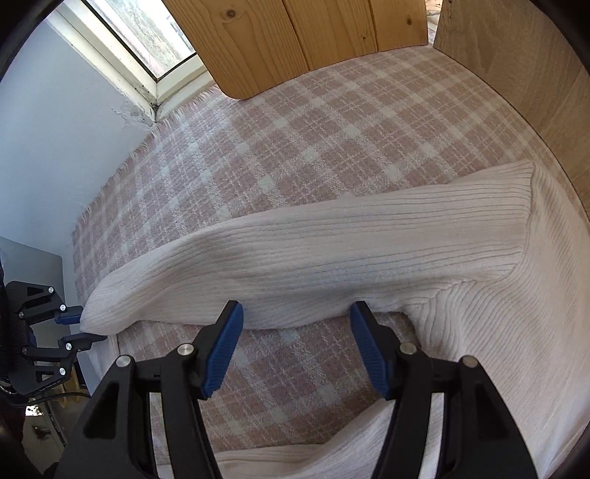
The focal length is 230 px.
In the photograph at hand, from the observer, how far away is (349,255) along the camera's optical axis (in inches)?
4.93

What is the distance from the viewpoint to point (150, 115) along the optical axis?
0.219 metres

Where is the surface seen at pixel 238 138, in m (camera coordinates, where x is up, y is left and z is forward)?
(0.098, 0.052, 0.188)

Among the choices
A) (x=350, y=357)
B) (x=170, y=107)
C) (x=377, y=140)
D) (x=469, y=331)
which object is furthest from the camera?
(x=170, y=107)

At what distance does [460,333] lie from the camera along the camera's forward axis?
0.098 m

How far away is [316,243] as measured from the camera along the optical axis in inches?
5.27

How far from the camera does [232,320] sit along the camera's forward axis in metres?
0.103

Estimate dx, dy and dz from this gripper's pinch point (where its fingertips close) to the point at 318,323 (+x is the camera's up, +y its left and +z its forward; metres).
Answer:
(-0.014, -0.014, 0.007)

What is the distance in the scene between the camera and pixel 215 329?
90 millimetres

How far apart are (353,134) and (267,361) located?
0.184 metres

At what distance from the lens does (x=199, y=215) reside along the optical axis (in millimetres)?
174

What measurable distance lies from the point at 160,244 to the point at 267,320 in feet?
0.390

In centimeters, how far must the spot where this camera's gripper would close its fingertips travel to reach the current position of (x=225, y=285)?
4.9

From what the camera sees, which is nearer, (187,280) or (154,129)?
(187,280)

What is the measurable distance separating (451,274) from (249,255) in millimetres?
124

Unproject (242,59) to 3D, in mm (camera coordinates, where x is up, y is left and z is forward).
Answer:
(184, 52, 163)

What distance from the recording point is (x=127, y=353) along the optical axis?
0.152m

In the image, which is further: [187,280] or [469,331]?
[187,280]

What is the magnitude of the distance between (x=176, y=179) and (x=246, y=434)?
23.3cm

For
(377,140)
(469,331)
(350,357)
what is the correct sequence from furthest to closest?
(377,140) → (350,357) → (469,331)

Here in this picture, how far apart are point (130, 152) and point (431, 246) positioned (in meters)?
0.353

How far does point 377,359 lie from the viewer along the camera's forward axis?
7.5 centimetres

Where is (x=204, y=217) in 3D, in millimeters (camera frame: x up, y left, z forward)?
(22, 74, 173)

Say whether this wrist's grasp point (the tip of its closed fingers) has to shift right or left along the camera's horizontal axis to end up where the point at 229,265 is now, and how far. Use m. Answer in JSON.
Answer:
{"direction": "left", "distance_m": 0.043}

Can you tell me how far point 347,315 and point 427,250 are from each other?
62 mm

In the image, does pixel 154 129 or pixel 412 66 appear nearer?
pixel 412 66

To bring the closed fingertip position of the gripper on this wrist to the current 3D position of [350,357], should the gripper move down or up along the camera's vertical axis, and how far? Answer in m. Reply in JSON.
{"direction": "down", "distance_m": 0.035}
